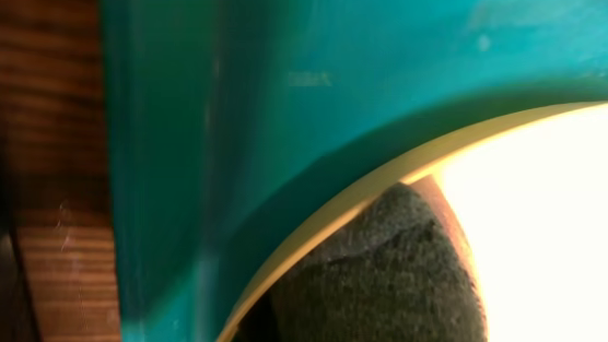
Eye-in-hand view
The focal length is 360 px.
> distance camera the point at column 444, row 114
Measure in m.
0.084 meters
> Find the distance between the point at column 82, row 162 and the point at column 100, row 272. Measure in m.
0.031 meters
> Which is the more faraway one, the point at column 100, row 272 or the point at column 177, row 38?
The point at column 100, row 272
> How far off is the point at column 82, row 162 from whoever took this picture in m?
0.073 meters
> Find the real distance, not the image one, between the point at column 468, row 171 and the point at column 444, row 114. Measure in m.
0.016 meters
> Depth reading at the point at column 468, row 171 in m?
0.089 meters
